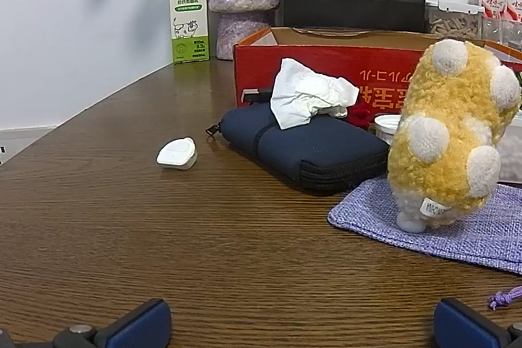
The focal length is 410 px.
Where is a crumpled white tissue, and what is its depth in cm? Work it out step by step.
Position in the image: (310, 100)
Opposite edges: (273, 89), (344, 115)
Span in the image = √((344 - 273)² + (115 - 89)²) = 76 px
Real span ≈ 5.5 cm
Distance from the camera = focal length · real span / span in the image = 410 · 5.5 / 76 = 29.7 cm
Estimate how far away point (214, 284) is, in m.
0.179
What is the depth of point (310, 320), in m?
0.160
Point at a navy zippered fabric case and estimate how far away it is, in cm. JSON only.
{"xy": [302, 149], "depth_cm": 25.0}
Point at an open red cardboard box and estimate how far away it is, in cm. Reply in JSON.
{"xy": [363, 69], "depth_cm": 36.0}
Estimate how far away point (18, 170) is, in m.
0.300
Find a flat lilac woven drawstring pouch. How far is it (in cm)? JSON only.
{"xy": [490, 230], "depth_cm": 20.4}
